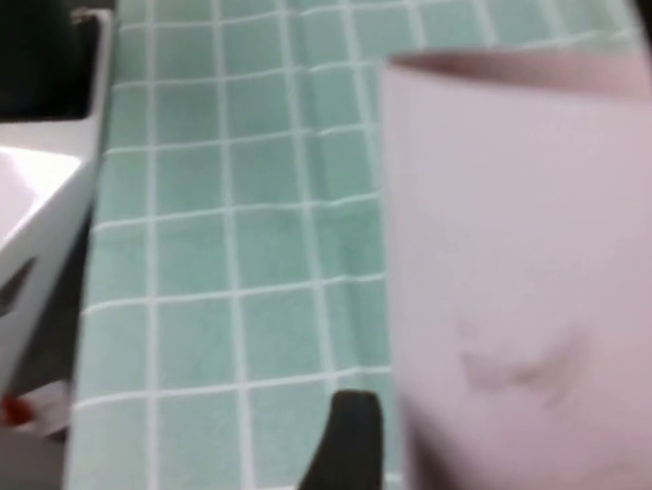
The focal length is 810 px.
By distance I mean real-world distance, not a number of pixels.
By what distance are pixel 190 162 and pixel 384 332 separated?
13.8 centimetres

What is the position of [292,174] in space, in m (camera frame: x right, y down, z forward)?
(-0.017, -0.036, 0.411)

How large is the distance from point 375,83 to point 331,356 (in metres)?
0.164

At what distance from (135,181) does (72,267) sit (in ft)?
0.272

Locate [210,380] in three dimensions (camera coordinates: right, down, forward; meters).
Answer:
(-0.050, 0.059, 0.352)

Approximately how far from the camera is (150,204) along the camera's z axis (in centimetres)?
40.4

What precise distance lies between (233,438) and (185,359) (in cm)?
4.3

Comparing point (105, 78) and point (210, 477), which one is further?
point (105, 78)

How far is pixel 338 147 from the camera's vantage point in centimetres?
41.9

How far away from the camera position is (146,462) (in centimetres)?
33.4

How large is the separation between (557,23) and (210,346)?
0.880ft

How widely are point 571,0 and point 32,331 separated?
0.371 meters

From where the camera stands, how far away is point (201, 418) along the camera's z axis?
0.343 meters

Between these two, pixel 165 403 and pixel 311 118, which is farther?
pixel 311 118

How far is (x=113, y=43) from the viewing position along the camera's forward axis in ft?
1.528

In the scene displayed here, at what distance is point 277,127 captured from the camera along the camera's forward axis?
0.428 meters

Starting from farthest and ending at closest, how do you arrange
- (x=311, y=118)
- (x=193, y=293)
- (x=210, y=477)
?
(x=311, y=118) > (x=193, y=293) > (x=210, y=477)

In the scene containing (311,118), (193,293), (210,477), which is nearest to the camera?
(210,477)

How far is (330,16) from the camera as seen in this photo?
472 millimetres

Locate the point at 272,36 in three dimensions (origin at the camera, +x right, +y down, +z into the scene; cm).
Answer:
(-3.1, -12.1, 46.6)

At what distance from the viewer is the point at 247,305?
371mm

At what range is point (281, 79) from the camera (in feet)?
1.466
